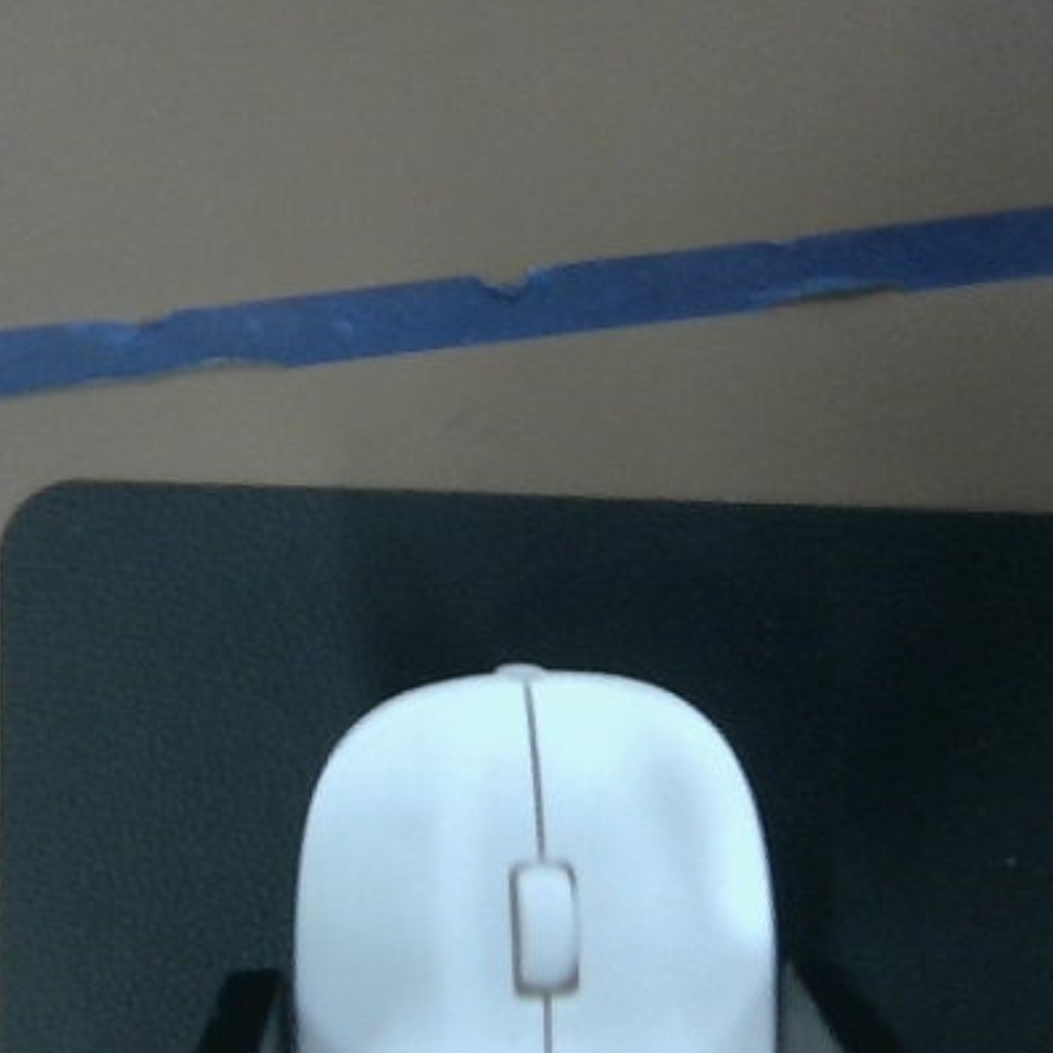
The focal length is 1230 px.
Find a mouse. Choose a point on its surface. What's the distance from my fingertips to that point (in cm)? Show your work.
Where the fingertips would meet: at (534, 1036), depth ≈ 16.0 cm
Mouse: at (537, 934), depth ≈ 14.9 cm
Ahead = object depth - fingertip depth = 14.9 - 16.0 = -1.1 cm
Right of the fingertips ≈ 0.0 cm
Down from the fingertips ≈ -1.6 cm
Distance = √(ahead² + right² + down²) = √((-1.1)² + 0.0² + (-1.6)²) = 1.9 cm
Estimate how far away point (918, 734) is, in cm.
18.4
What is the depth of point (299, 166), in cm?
17.7
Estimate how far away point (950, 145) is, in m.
0.179
